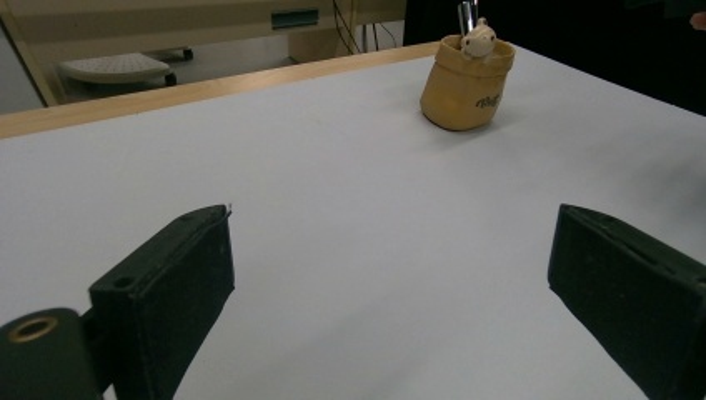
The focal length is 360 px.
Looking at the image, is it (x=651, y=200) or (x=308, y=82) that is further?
(x=308, y=82)

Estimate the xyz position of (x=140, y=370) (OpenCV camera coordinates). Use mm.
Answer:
(-37, 30, 63)

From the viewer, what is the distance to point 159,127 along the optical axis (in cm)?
34.1

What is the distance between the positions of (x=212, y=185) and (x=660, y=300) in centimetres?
27.7

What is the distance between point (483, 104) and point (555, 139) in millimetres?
94

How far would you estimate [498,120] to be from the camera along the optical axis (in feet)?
1.332

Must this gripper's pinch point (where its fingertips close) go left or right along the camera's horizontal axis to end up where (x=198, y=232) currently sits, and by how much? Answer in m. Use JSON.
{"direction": "left", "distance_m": 0.043}

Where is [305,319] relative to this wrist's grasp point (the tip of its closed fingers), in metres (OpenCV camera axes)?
(-0.036, 0.059, 0.089)

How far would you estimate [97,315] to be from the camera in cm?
6.2

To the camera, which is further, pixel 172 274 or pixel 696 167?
pixel 696 167

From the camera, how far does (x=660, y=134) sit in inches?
16.21

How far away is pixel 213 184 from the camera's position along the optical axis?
28.5 centimetres

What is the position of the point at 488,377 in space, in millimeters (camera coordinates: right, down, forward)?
(70, 92, 186)

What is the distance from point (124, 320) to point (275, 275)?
0.540ft

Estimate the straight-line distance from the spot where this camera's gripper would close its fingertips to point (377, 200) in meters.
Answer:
0.172

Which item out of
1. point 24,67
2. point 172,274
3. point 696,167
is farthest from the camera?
point 24,67

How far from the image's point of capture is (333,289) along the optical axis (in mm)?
219

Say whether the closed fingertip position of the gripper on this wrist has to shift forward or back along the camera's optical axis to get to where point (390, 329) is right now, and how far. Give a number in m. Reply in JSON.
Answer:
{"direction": "forward", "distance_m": 0.088}

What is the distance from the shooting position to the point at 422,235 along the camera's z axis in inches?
10.21

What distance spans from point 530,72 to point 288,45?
1886mm

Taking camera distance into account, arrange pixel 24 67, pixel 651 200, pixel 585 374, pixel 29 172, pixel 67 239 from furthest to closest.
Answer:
pixel 24 67, pixel 651 200, pixel 29 172, pixel 67 239, pixel 585 374

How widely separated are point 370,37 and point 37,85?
54.11 inches

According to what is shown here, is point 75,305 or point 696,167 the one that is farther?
point 696,167

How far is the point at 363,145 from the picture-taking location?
34.4 centimetres

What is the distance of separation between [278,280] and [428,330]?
0.093 meters

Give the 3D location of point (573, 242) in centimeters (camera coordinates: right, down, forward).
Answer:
(5.3, 1.0, 8.7)

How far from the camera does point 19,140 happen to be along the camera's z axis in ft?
1.008
